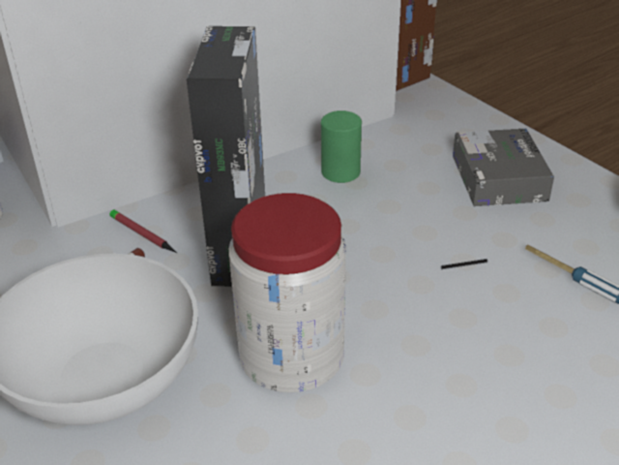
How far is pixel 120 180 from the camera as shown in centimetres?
73.7

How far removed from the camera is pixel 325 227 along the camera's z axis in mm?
521

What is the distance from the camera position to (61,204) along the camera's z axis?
2.356ft

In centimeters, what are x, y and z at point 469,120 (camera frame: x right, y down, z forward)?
(16.8, -11.7, 86.2)

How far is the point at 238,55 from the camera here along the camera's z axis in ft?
1.88

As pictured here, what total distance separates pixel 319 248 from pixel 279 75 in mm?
306

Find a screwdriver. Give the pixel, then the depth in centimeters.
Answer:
[584, 277], 64.9 centimeters

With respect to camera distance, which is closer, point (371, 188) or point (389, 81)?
point (371, 188)

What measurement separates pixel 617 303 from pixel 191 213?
1.209 feet

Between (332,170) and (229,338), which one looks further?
(332,170)

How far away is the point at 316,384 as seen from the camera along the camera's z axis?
0.57m

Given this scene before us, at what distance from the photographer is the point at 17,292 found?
58.9cm

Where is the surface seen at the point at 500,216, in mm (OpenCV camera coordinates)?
(170, -14, 732)

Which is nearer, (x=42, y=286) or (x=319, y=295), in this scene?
(x=319, y=295)

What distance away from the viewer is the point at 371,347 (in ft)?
2.00

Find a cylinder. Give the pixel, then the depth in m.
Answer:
(340, 146), 0.750 m

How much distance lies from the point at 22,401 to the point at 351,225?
326 millimetres

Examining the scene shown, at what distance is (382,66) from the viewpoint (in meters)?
0.83

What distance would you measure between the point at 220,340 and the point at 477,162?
0.29 m
